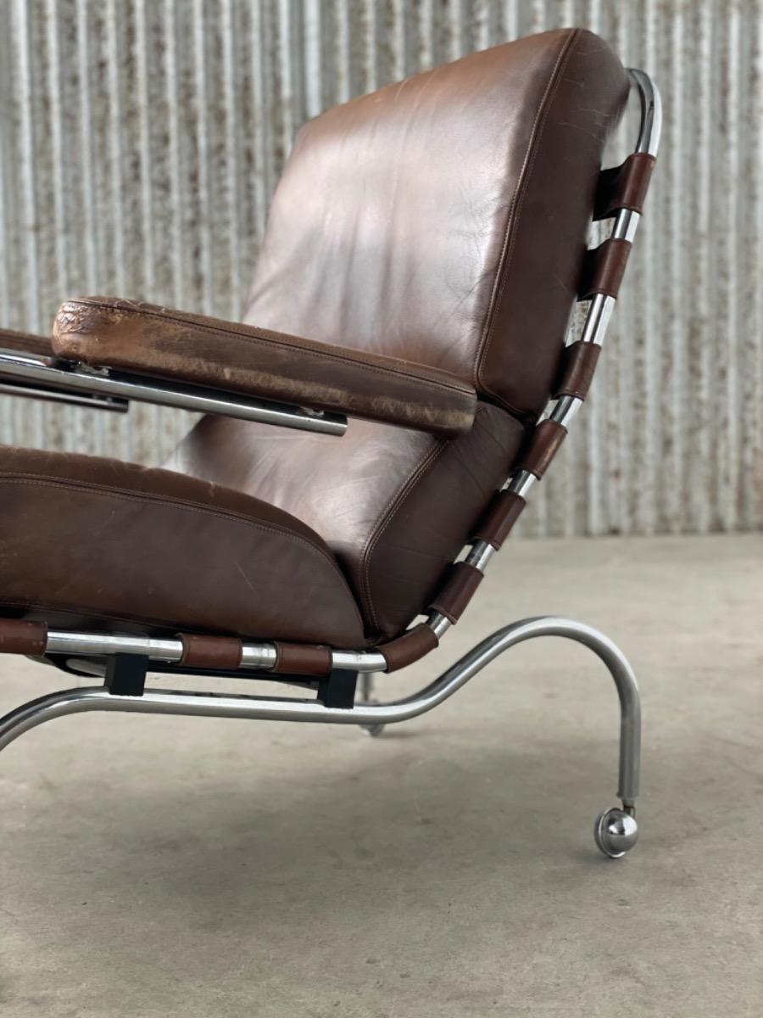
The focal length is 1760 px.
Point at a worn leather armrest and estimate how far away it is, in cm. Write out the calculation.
Pixel: (260, 365)
Endpoints: (56, 321), (474, 407)
Apparent size = sqrt((474 - 56)^2 + (407 - 321)^2) = 427 px
True size: about 39.9 cm
Distance = focal length * true size / apparent size = 1760 * 39.9 / 427 = 164.5 cm
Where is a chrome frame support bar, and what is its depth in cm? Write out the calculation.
Pixel: (176, 651)
Endpoints: (47, 641), (383, 662)
Apparent size = sqrt((383 - 47)^2 + (662 - 641)^2) = 337 px
True size: about 31.9 cm
Distance = focal length * true size / apparent size = 1760 * 31.9 / 337 = 166.6 cm
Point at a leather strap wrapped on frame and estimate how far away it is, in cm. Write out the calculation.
Pixel: (624, 185)
Endpoints: (594, 218), (651, 156)
Apparent size = sqrt((651 - 594)^2 + (218 - 156)^2) = 84 px
True size: about 9.3 cm
Distance = focal length * true size / apparent size = 1760 * 9.3 / 84 = 194.9 cm
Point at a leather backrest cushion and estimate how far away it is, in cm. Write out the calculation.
Pixel: (449, 215)
Endpoints: (312, 338), (617, 60)
Apparent size = sqrt((617 - 312)^2 + (338 - 60)^2) = 413 px
True size: about 45.9 cm
Distance = focal length * true size / apparent size = 1760 * 45.9 / 413 = 195.6 cm
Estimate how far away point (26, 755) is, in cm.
238.8
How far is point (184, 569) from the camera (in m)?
1.68
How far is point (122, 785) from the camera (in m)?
2.26
